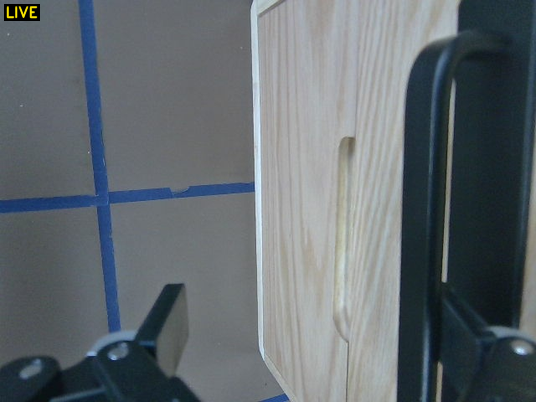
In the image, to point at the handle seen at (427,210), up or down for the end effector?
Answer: up
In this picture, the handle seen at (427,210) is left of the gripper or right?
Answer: right
